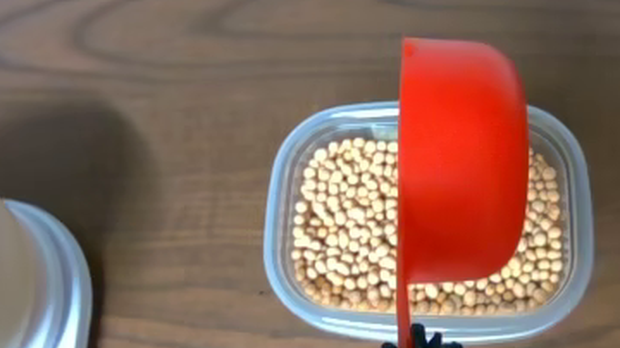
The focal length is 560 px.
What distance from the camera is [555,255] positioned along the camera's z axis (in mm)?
258

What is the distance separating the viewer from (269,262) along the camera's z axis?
11.03 inches

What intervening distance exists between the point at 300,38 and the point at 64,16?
0.194 m

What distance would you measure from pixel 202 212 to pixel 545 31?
0.258 meters

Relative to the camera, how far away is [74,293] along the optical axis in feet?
1.193

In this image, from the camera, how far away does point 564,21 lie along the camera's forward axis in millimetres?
357

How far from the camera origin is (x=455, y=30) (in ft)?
1.236

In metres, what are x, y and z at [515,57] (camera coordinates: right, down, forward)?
(0.137, -0.078, 0.358)

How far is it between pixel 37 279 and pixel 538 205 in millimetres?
285

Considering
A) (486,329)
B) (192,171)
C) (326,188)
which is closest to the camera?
(486,329)

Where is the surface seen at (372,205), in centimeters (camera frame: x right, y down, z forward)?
(3.5, 1.7, 29.8)

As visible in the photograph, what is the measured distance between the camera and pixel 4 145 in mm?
445

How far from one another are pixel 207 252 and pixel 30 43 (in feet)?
0.760

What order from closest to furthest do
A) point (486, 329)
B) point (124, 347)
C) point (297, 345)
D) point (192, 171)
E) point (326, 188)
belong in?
point (486, 329), point (326, 188), point (297, 345), point (124, 347), point (192, 171)

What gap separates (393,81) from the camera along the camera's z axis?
0.376 meters

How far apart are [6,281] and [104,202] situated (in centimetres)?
10.4

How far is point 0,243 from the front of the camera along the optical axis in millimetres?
312

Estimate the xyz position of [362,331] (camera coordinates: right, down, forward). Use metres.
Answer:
(0.026, 0.075, 0.263)

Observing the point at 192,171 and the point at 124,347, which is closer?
the point at 124,347

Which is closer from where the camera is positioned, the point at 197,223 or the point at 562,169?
the point at 562,169

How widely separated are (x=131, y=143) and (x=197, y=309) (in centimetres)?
13.0

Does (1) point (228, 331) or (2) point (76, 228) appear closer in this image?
(1) point (228, 331)

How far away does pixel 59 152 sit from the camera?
1.411 ft
